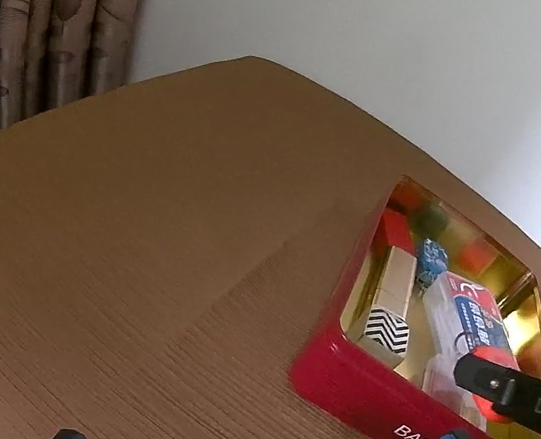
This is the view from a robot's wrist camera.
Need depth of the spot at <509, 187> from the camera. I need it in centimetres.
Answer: Relative to the camera, the spot at <509, 187> sits at a depth of 55.3 centimetres.
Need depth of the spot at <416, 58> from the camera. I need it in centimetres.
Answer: Relative to the camera, the spot at <416, 58> sits at a depth of 55.0 centimetres.
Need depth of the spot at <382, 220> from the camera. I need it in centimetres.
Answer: Relative to the camera, the spot at <382, 220> sits at a depth of 36.6 centimetres.
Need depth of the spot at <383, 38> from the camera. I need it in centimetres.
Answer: Relative to the camera, the spot at <383, 38> sits at a depth of 56.0 centimetres.
